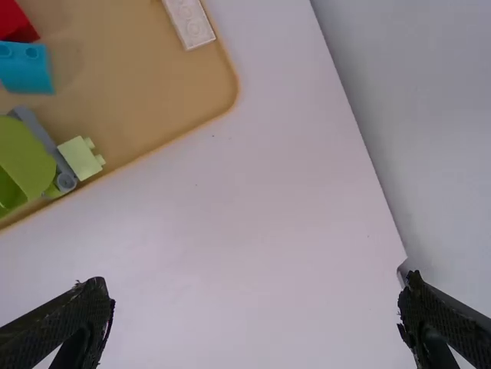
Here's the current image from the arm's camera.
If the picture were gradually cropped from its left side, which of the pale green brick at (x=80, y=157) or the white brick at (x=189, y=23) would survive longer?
The white brick.
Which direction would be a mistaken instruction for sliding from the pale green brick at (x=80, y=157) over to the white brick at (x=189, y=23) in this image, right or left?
Left.
